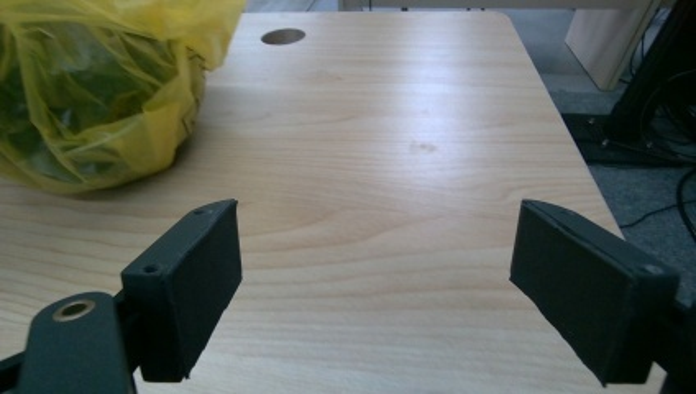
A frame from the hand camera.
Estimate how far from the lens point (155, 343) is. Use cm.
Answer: 6.4cm
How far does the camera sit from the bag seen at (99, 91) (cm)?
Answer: 19.1cm
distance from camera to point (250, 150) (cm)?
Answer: 24.7cm
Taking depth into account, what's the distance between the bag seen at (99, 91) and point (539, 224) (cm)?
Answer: 21.8cm
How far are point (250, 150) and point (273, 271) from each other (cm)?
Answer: 10.5cm
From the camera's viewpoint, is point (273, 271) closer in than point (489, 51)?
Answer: yes
